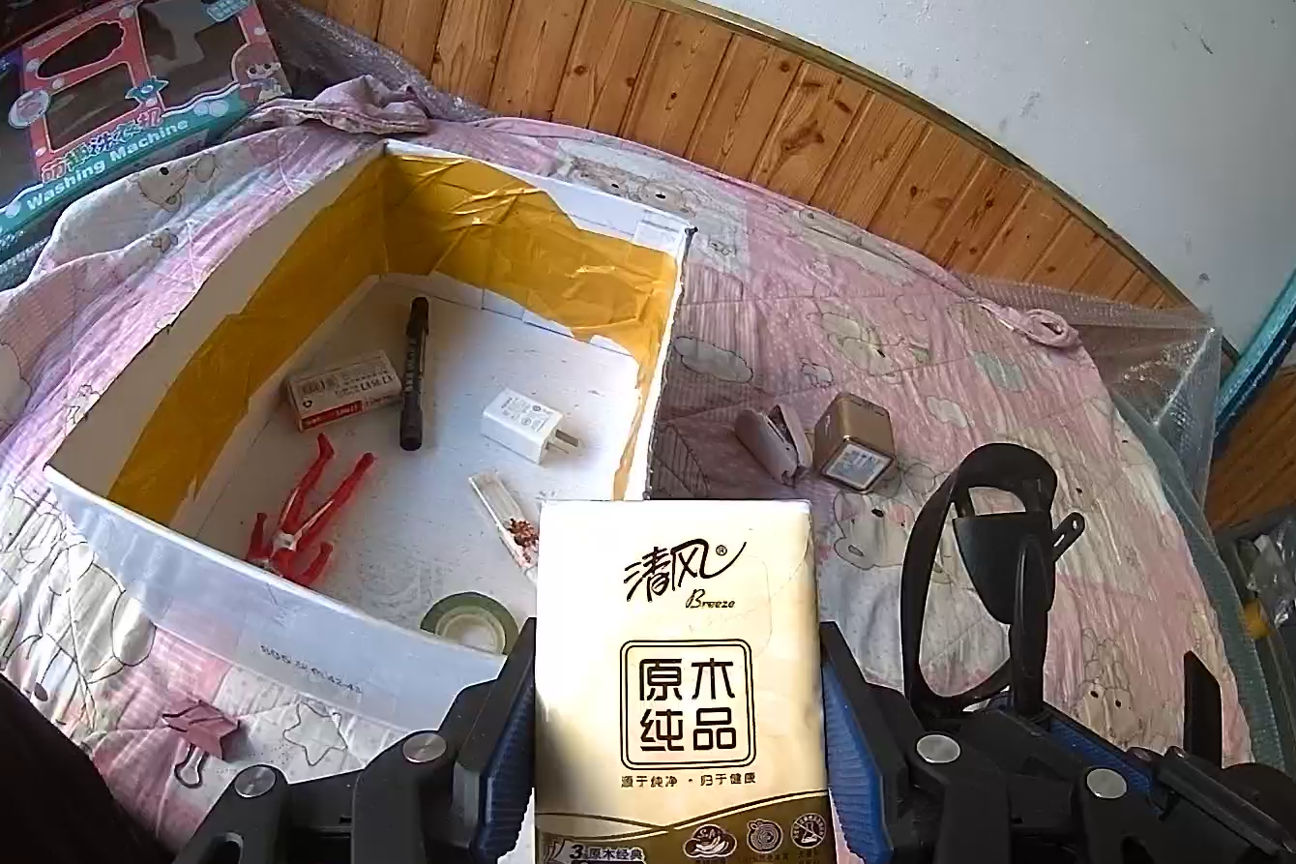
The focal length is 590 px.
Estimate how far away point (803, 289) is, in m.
0.618
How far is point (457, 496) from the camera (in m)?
0.320
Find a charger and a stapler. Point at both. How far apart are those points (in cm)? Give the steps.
Charger: pixel (519, 427), depth ≈ 34.1 cm
Stapler: pixel (771, 444), depth ≈ 41.3 cm
Difference in the image plane ≈ 15.9 cm
Depth difference = 41.3 - 34.1 = 7.2 cm
Distance = √(difference in the image plane² + depth difference²) = √(15.9² + 7.2²) = 17.5 cm
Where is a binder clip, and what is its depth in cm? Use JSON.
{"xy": [198, 734], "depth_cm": 18.3}
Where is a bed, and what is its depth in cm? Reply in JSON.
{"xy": [972, 367], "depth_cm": 65.9}
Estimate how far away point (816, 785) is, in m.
0.092
